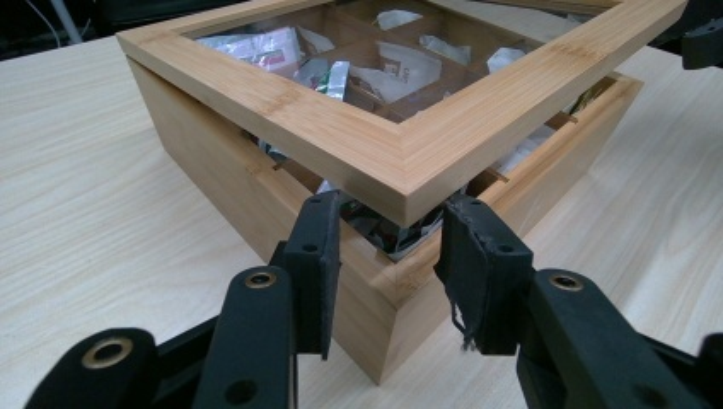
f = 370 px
<question>What's the camera depth reading for point <161, 229> (m)? Answer in a sentence.</question>
<answer>The z-distance from the camera to point <161, 229> is 0.227 m.</answer>
<question>Depth comparison between point <616, 212> and point <508, 104>: which is farther? Answer in a sentence.</question>
<answer>Comparing point <508, 104> and point <616, 212>, the more distant object is point <616, 212>.</answer>
<question>So how far is point <578, 184> from point <585, 225> (m)? Answer in a sentence.</question>
<answer>Measured point to point, point <578, 184> and point <585, 225> are 0.042 m apart.</answer>
<question>Where along the depth axis is point <236, 293>, counting from the camera (m)? Answer in a sentence.</question>
<answer>In this image, the depth of point <236, 293> is roughly 0.065 m.</answer>
